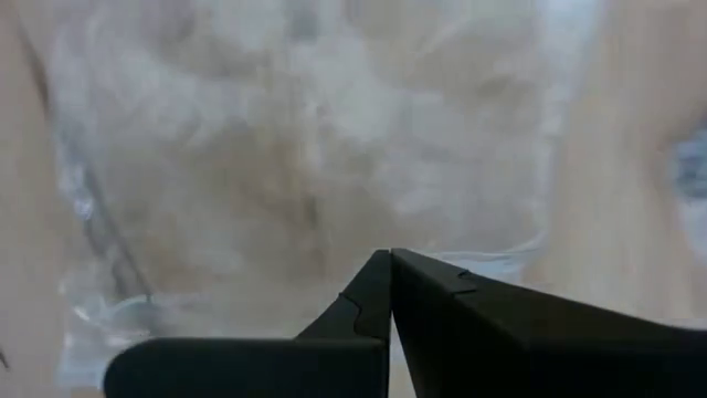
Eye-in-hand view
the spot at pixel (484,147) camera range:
5.3 inches
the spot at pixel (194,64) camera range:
4.2 inches
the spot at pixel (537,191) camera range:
5.7 inches
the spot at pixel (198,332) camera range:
4.7 inches
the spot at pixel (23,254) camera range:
4.1 inches
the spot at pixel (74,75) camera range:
3.9 inches
